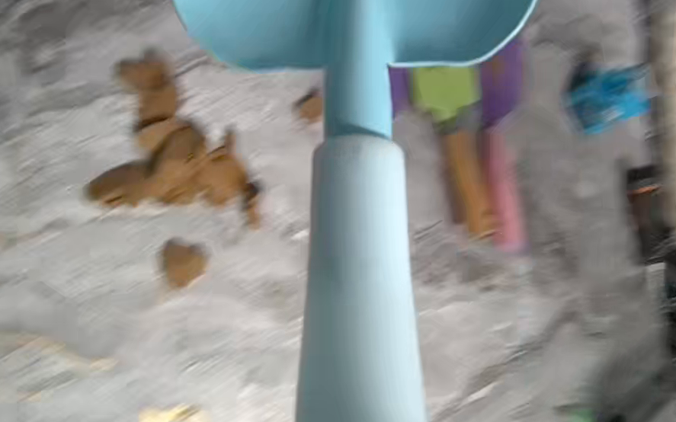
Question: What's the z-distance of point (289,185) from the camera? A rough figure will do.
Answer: 0.32 m

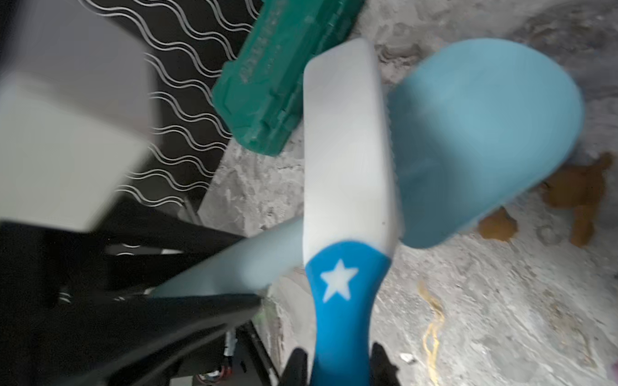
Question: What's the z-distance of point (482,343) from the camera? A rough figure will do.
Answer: 0.20 m

